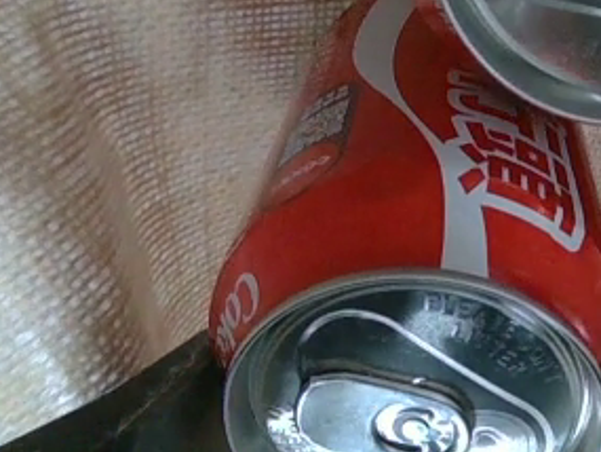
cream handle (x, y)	not visible
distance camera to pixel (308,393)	11.2 cm
